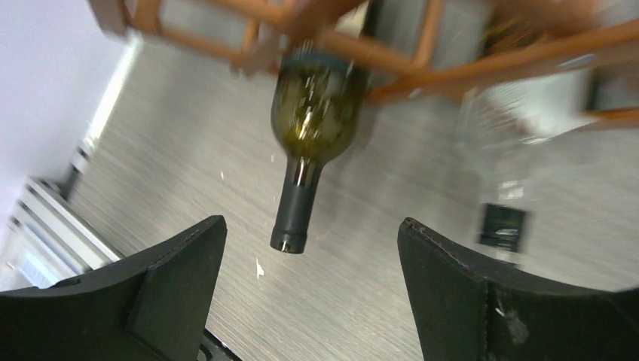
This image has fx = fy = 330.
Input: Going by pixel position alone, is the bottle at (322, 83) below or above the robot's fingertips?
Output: The bottle at (322, 83) appears above the robot's fingertips in the shot.
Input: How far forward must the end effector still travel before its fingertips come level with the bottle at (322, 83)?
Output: About 134 mm, forward only.
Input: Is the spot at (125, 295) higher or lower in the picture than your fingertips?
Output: In the picture, the spot at (125, 295) appears lower than the fingertips.
